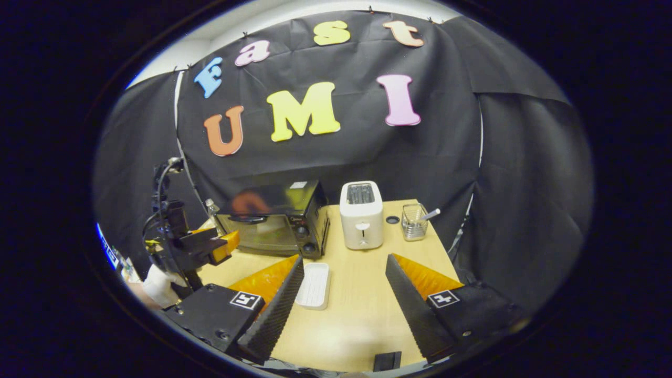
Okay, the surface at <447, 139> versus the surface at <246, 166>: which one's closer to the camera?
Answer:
The surface at <447, 139>
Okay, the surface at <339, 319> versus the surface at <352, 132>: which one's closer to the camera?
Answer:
The surface at <339, 319>
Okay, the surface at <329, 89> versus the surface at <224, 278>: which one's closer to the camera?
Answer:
The surface at <224, 278>
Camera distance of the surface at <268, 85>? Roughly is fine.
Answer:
667 millimeters
